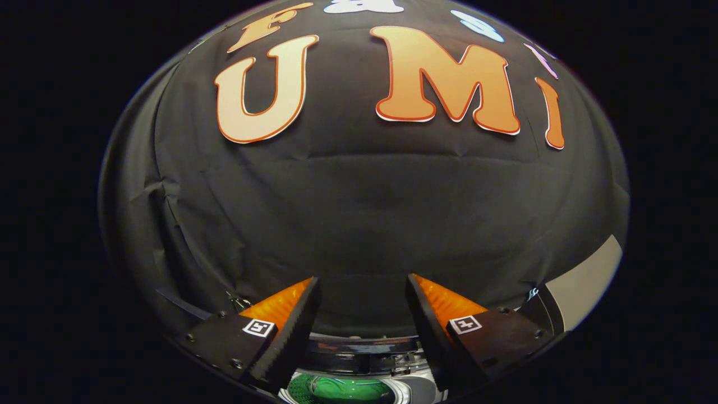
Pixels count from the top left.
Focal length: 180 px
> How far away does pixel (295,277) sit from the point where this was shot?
About 50.8 centimetres.
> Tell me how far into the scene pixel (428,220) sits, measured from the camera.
The depth is 40.7 centimetres.
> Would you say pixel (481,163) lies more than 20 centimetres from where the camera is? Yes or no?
Yes.
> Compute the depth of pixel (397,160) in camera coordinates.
About 35.5 centimetres from the camera.
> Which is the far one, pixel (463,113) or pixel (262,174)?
Pixel (262,174) is the more distant one.
